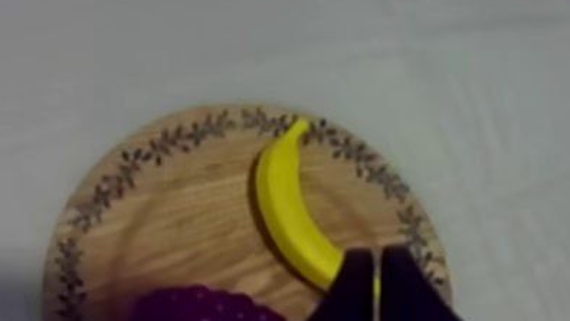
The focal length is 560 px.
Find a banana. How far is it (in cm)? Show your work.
Pixel: (288, 213)
Edges: (275, 139), (316, 288)
Apparent size = sqrt((316 - 275)^2 + (288 - 139)^2) = 155 px
Real size ≈ 12.1 cm
Depth = focal length * real size / apparent size = 560 * 12.1 / 155 = 43.7 cm
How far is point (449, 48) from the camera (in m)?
0.568
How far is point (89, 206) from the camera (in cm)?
39.2
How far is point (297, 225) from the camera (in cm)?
41.9
